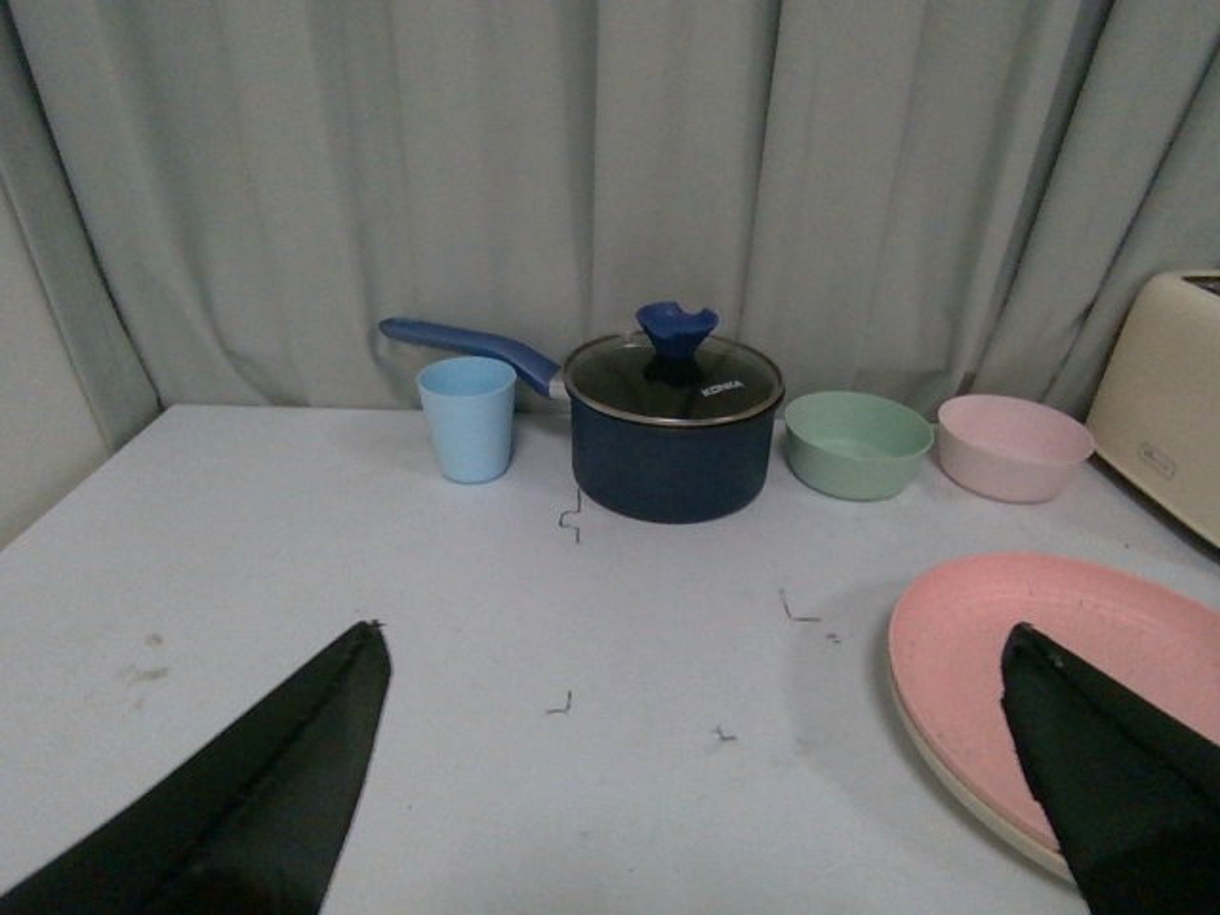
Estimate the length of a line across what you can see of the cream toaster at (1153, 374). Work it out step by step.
Physical size ≈ 17.6 cm
Endpoints: (1153, 279), (1153, 498)
Size in the image = 498 - 279 = 219 px
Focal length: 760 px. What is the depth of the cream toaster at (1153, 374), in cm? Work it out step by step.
Depth = focal length × physical size / size in the image = 760 × 17.6 / 219 = 61.1 cm
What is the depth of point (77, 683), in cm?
43.4
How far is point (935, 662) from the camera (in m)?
0.435
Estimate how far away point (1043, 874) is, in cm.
33.7
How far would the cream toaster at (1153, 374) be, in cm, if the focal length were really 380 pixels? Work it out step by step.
Depth = focal length × physical size / size in the image = 380 × 17.6 / 219 = 30.5 cm
